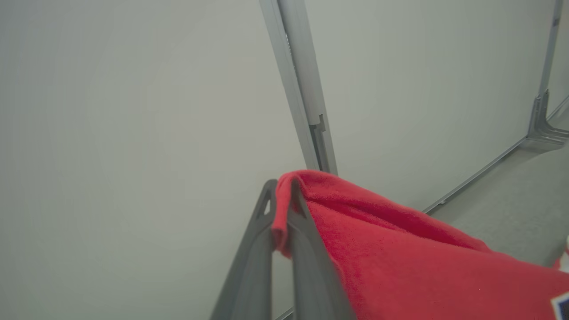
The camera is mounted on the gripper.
Prompt: From the camera, how far is the grey metal post at pixel [302, 89] in cm? No need to be exact.
Response: 40cm or so.

Prompt: Point to a pale wall.
Response: [111, 133]

Prompt: Distance from the point at [458, 53] to the point at [127, 161] in cm? No need to be exact.
Response: I get 76cm.

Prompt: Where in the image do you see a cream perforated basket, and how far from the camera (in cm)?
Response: I can't spot any cream perforated basket.

